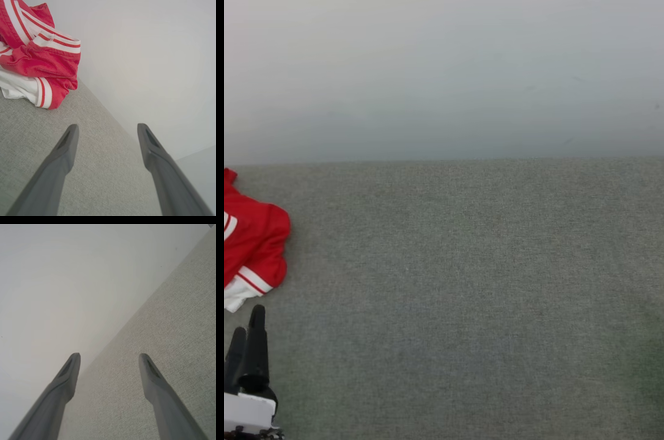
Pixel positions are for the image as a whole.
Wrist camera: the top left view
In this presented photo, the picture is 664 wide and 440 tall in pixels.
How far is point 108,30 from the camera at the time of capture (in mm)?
490

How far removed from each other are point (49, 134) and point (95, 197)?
0.366 ft

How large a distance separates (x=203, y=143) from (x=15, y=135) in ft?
2.625

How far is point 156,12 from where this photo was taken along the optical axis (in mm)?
452

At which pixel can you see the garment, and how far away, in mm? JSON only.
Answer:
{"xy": [32, 57], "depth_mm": 176}

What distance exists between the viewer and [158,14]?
455 millimetres

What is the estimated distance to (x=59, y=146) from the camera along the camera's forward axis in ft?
0.279

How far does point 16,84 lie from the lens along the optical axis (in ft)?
0.607

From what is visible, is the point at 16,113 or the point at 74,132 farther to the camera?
the point at 16,113

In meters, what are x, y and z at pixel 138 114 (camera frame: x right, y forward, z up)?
(0.136, 0.660, -0.033)

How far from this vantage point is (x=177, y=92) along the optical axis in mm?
588

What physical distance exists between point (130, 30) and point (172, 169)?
1.667 feet

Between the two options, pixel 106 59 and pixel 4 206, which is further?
pixel 106 59

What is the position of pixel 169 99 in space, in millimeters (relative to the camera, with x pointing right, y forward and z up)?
(256, 605, 36)

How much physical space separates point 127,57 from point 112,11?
0.504 feet

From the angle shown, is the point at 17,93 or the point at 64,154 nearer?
the point at 64,154

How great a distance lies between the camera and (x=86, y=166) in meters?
0.229

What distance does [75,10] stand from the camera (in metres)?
0.464
